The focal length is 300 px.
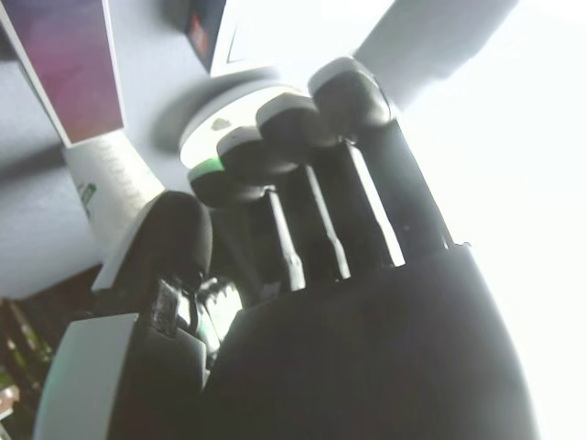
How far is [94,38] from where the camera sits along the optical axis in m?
0.132

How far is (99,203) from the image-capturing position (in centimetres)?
28.5

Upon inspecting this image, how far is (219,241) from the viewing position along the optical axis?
98.6 centimetres

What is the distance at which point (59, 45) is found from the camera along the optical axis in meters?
0.125

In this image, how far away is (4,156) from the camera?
0.889ft

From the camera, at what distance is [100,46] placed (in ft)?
0.452

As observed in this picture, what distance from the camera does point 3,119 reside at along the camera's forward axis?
9.24 inches

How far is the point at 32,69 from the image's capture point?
0.415 feet

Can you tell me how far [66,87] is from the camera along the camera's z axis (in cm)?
14.6
